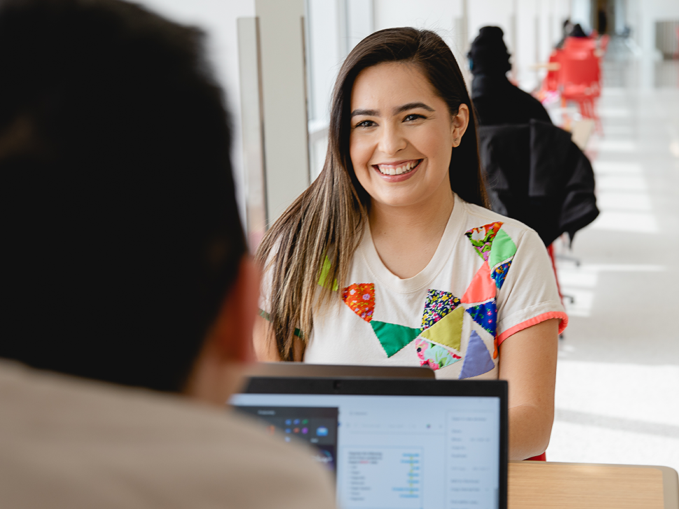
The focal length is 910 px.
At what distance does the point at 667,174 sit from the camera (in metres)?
7.93

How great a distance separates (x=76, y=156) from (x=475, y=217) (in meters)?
1.28

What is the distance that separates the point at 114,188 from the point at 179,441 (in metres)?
0.09

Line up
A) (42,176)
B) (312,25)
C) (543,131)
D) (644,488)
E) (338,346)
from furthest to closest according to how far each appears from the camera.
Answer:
1. (312,25)
2. (543,131)
3. (338,346)
4. (644,488)
5. (42,176)

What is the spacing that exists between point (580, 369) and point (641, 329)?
56cm

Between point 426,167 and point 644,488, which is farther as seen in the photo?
point 426,167

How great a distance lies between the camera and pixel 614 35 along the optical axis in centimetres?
3595

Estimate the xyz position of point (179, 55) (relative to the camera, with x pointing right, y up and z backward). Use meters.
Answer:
(-0.06, 0.08, -0.36)

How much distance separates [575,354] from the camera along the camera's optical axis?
147 inches

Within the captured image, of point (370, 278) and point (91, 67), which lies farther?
point (370, 278)

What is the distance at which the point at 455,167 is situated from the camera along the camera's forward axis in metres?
1.71

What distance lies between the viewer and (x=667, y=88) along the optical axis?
17.4m

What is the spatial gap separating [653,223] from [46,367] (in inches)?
241

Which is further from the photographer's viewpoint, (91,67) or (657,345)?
(657,345)

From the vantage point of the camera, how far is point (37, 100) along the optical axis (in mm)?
332

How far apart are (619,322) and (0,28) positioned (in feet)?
13.1

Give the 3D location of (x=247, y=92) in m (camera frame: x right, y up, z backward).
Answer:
(-0.23, 0.41, -2.36)

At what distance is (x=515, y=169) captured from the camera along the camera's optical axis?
3.25m

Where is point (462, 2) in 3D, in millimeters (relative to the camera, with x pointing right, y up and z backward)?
(909, 1856, -6681)

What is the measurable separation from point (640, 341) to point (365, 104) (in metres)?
2.63

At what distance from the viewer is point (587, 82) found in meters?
10.7

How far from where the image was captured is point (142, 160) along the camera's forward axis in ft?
1.14

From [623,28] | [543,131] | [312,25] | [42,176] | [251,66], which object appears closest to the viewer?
[42,176]
